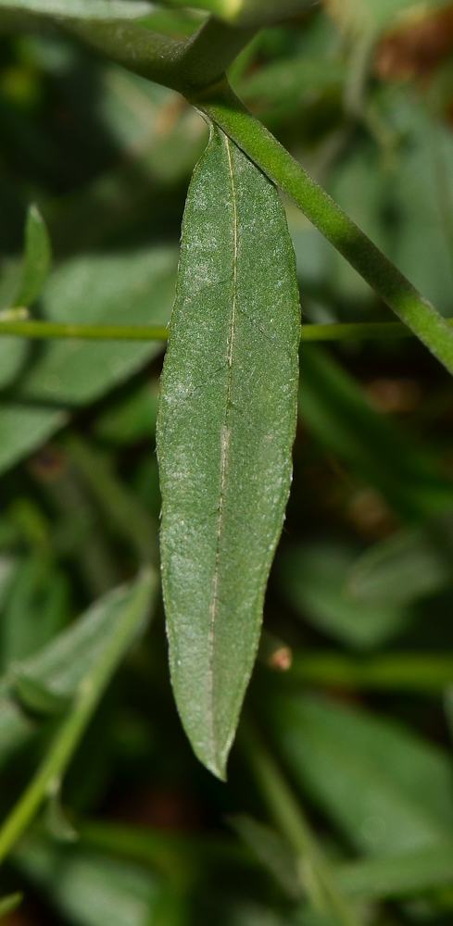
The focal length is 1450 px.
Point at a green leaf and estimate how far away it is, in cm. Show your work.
Pixel: (227, 439)
Edge pixels: (208, 768), (236, 147)
Span in the image = √((236 − 208)² + (768 − 147)²) = 622 px
Physical span ≈ 5.7 cm
Distance from the camera = focal length × physical span / span in the image = 1450 × 5.7 / 622 = 13.3 cm
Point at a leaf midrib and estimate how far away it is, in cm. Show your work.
Pixel: (222, 439)
Edge pixels: (213, 749), (227, 138)
Span in the image = √((227 − 213)² + (749 − 138)²) = 611 px
Physical span ≈ 5.6 cm
Distance from the camera = focal length × physical span / span in the image = 1450 × 5.6 / 611 = 13.3 cm
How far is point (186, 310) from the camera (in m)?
0.133
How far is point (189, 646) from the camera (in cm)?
13.0
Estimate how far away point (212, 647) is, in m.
0.130
